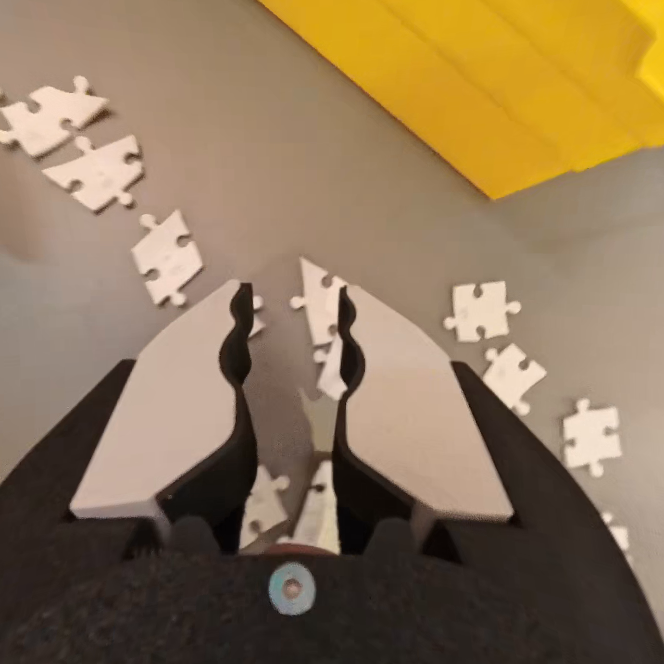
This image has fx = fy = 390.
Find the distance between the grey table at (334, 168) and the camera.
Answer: The camera is 0.185 meters from the grey table at (334, 168).
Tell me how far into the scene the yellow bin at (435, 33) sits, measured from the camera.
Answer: Close to 0.135 meters.
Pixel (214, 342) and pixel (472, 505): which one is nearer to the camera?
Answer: Pixel (472, 505), I think.
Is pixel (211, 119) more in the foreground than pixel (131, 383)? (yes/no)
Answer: no
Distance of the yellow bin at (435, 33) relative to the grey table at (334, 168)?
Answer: 0.066 meters or so.
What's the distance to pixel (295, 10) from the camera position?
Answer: Roughly 0.166 meters.
